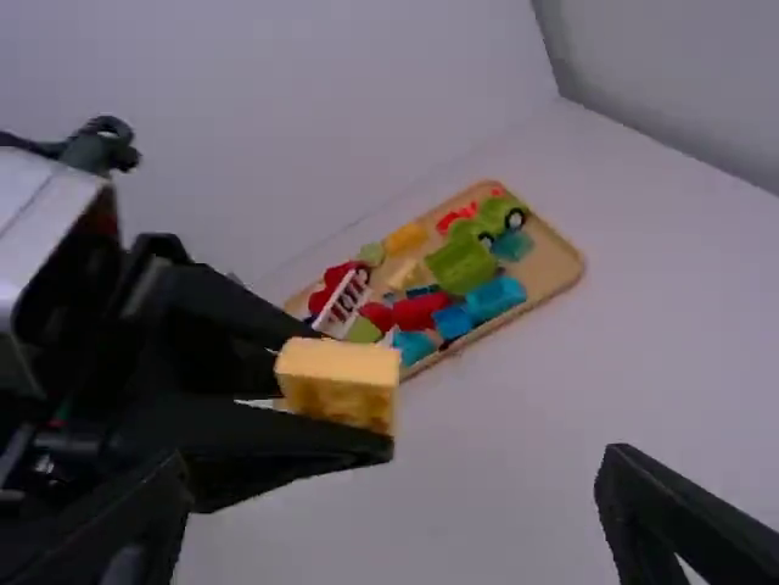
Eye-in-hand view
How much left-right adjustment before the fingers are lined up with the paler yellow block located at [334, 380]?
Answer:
1.6 cm to the left
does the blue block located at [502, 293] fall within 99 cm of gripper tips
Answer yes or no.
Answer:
yes
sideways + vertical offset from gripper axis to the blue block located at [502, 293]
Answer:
10.9 cm to the right; 13.3 cm down
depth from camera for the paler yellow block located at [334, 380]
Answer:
approx. 12.8 cm
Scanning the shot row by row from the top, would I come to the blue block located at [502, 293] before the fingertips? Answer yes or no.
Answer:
yes
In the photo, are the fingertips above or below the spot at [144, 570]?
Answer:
above
